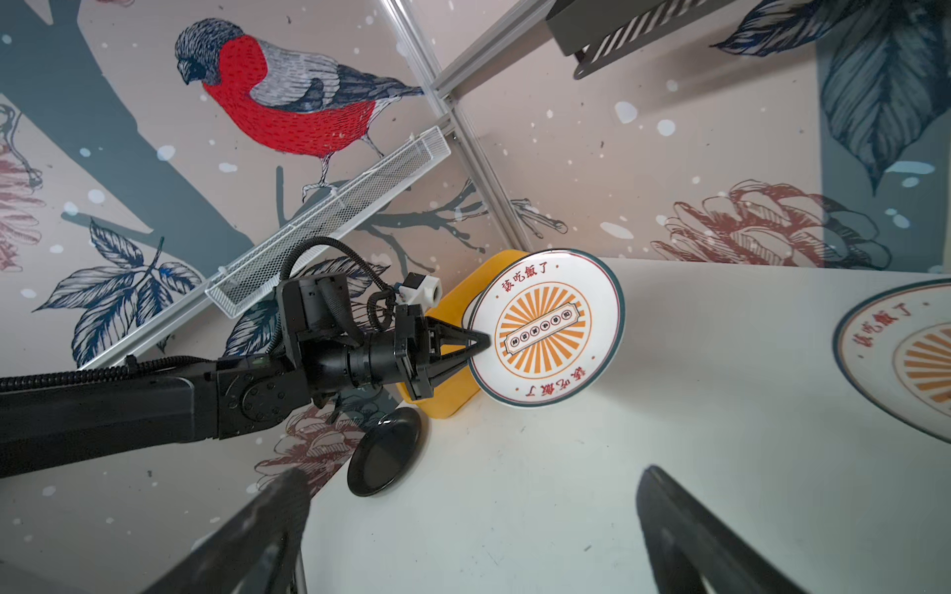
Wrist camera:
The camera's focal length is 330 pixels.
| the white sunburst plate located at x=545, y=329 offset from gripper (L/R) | right by 8.4 cm |
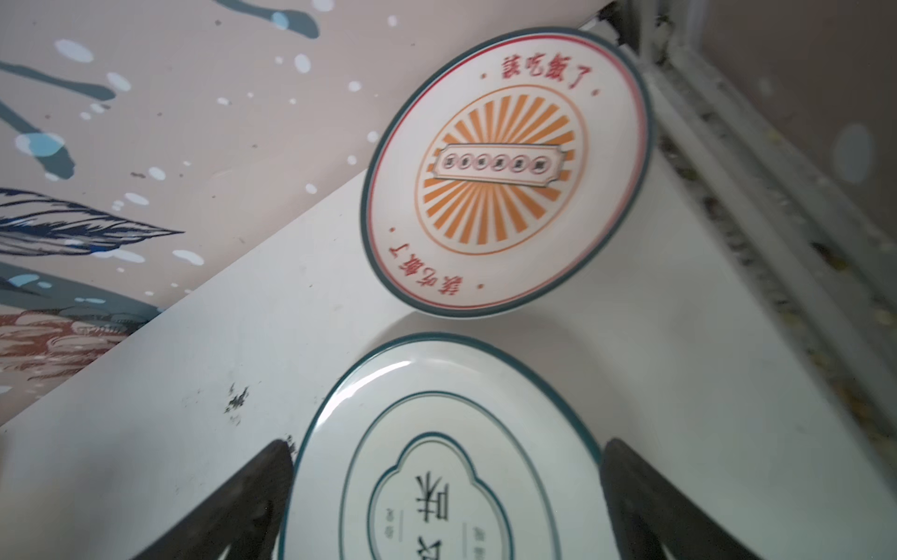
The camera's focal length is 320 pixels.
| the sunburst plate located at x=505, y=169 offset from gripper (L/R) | right by 3.9 cm |
